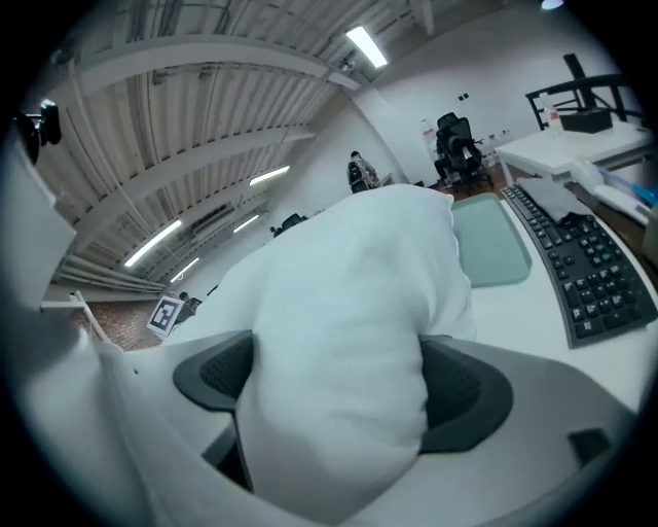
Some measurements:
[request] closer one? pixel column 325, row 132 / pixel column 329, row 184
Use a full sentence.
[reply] Comparing how far pixel column 325, row 132 and pixel column 329, row 184 are from the camera, the nearer is pixel column 325, row 132.
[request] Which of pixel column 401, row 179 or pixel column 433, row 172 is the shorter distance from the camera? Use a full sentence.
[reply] Between pixel column 401, row 179 and pixel column 433, row 172, the one that comes first in depth is pixel column 433, row 172.
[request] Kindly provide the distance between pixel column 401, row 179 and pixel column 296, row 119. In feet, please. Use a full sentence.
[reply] The straight-line distance between pixel column 401, row 179 and pixel column 296, row 119 is 9.4ft.
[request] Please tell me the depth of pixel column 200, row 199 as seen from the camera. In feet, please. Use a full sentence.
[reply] Pixel column 200, row 199 lies at roughly 9.8ft from the camera.
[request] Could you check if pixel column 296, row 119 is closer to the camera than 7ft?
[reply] no
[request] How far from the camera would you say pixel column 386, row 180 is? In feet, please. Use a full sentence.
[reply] Pixel column 386, row 180 sits 10.1ft from the camera.
